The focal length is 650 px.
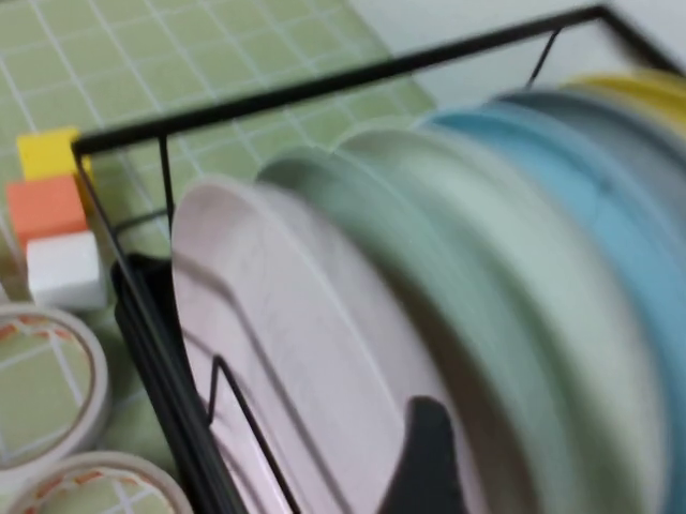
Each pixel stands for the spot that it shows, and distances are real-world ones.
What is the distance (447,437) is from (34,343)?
0.905 feet

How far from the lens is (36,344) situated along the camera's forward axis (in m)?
0.319

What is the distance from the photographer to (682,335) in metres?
0.170

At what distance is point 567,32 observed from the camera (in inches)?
14.90

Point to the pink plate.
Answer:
[291,322]

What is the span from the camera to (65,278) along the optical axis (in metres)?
0.322

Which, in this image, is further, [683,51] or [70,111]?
[70,111]

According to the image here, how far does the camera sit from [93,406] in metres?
0.293

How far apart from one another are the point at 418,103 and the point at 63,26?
240mm

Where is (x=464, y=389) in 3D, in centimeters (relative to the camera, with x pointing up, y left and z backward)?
(-2.9, -3.1, -16.1)

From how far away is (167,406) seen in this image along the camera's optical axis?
0.297 metres

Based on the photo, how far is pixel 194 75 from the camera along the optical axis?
1.383 ft

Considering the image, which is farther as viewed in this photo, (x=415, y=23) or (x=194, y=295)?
(x=415, y=23)

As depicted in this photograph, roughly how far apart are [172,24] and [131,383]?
0.844 feet

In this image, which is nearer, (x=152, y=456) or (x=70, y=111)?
(x=152, y=456)

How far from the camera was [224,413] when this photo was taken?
0.270m

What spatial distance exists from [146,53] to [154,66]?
1.4 centimetres

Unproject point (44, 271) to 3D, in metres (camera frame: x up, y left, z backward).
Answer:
(0.000, 0.145, -0.320)
